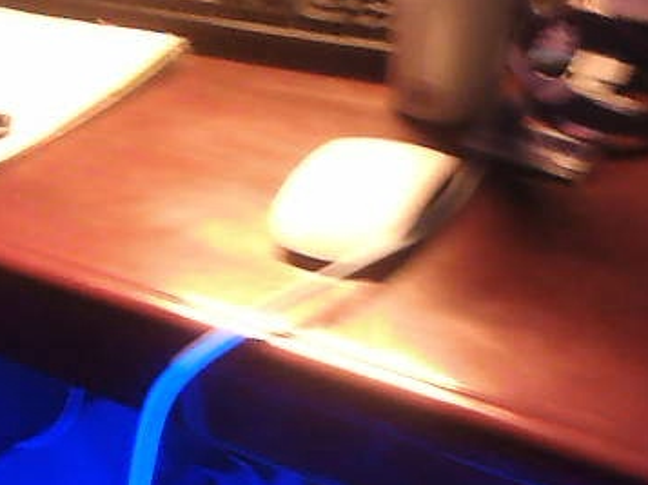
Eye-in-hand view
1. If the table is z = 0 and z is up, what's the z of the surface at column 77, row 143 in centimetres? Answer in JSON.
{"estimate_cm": 0.0}
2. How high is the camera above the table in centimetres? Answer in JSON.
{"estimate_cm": 20.2}
